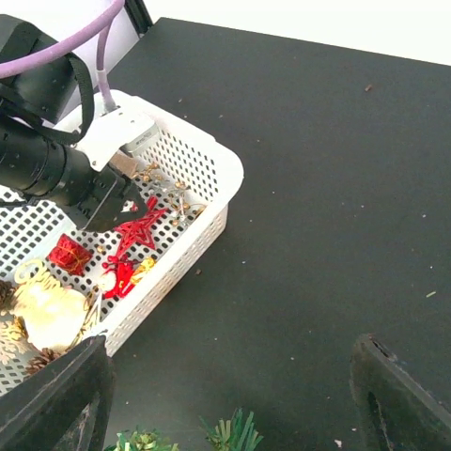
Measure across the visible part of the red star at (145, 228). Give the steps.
Real size ~ 8.3 cm
Opposite edges: (116, 254), (166, 211)
Apparent size = sqrt((166 - 116)**2 + (254 - 211)**2) = 66 px
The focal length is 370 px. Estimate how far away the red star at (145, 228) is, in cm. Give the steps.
Distance from the camera = focal length * real size / apparent size = 370 * 8.3 / 66 = 46.5 cm
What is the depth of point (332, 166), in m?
0.453
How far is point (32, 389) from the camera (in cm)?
6.4
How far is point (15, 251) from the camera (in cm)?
47.2
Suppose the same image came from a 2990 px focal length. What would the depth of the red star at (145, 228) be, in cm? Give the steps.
Distance from the camera = focal length * real size / apparent size = 2990 * 8.3 / 66 = 376.0 cm
